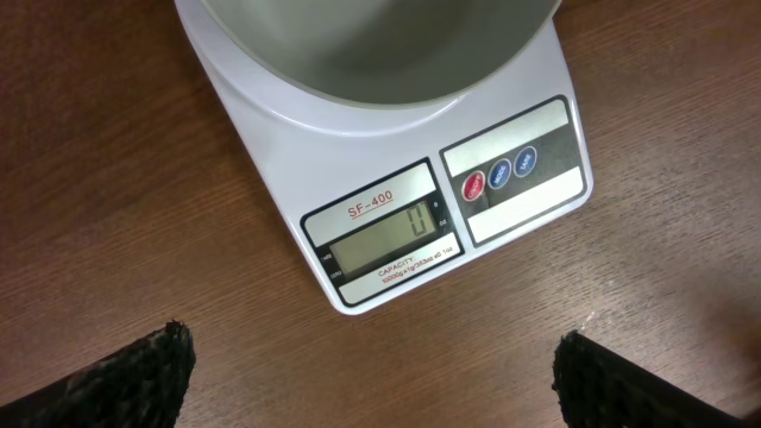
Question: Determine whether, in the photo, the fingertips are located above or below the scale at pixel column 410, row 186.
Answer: below

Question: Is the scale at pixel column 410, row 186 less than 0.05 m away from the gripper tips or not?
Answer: nope

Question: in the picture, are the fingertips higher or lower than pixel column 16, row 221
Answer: lower

